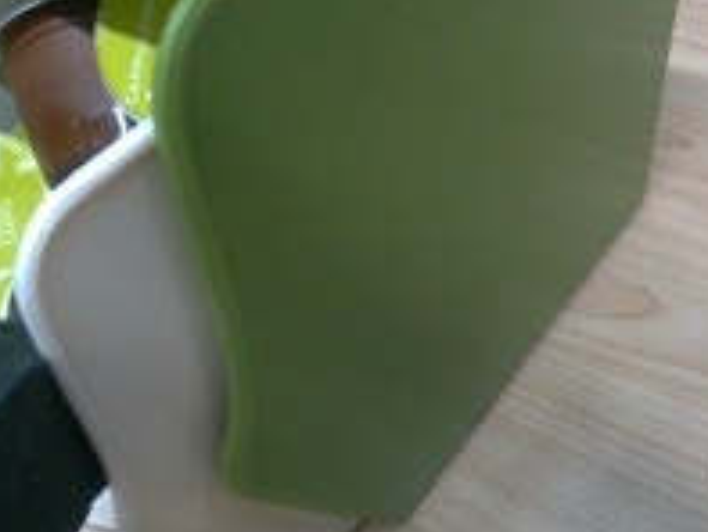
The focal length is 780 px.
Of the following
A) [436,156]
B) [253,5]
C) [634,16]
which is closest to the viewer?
[253,5]

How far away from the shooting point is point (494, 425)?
18.2 centimetres

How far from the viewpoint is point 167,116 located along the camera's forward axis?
0.074m

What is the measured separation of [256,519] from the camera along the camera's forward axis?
0.409 ft

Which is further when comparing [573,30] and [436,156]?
[573,30]

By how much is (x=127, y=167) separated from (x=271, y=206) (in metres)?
0.022

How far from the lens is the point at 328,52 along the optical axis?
0.089 metres

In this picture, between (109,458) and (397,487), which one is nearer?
(109,458)

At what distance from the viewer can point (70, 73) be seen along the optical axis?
16.4cm

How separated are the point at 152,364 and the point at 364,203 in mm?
38

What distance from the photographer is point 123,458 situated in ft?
0.285

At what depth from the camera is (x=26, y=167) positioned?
18.1 cm

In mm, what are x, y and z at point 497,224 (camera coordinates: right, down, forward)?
(27, -7, 146)

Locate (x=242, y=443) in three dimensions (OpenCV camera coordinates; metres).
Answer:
(-0.014, 0.022, 0.095)

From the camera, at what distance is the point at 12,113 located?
19.8 cm

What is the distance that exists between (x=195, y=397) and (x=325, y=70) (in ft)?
0.134

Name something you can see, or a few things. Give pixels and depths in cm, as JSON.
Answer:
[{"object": "sleeve", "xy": [425, 149], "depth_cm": 11.5}]

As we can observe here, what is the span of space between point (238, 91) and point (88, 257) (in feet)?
0.074
